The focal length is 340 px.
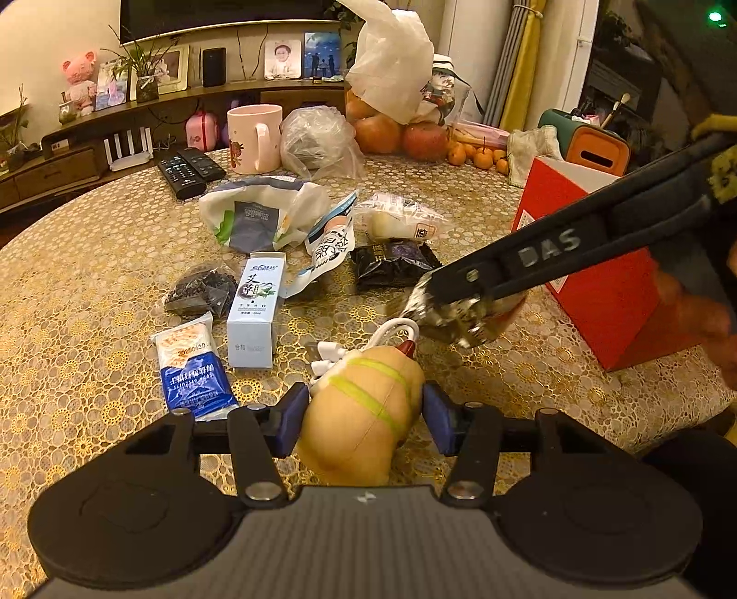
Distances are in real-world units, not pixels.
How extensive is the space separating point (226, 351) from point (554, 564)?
0.23 meters

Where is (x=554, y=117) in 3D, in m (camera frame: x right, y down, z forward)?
(0.406, -0.407, 0.577)

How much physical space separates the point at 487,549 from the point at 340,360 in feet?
0.36

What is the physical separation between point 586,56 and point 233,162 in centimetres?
172.7

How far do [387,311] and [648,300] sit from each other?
0.696ft

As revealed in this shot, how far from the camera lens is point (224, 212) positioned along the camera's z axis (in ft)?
0.96

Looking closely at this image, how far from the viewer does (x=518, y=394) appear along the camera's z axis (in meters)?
0.23

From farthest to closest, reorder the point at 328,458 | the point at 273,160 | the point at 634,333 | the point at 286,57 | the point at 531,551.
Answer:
the point at 286,57
the point at 273,160
the point at 634,333
the point at 328,458
the point at 531,551

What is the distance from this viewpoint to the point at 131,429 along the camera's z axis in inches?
6.79

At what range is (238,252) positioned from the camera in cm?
31.8

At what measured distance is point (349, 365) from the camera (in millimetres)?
140

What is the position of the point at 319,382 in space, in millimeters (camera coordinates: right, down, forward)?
(-19, 31, 138)

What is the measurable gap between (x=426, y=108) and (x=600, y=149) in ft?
1.31

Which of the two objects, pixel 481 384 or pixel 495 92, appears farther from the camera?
pixel 495 92

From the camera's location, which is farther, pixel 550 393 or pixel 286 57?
pixel 286 57

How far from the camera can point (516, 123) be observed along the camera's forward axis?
145.7 cm

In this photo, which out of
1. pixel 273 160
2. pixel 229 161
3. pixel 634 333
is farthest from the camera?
pixel 229 161

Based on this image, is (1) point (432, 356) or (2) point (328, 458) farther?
(1) point (432, 356)

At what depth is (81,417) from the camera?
0.17 meters

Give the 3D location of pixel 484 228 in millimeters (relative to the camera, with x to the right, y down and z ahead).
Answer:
(148, -98, 404)

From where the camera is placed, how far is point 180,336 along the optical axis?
0.21 m

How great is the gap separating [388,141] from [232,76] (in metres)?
1.52

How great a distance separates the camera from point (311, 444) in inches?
4.70
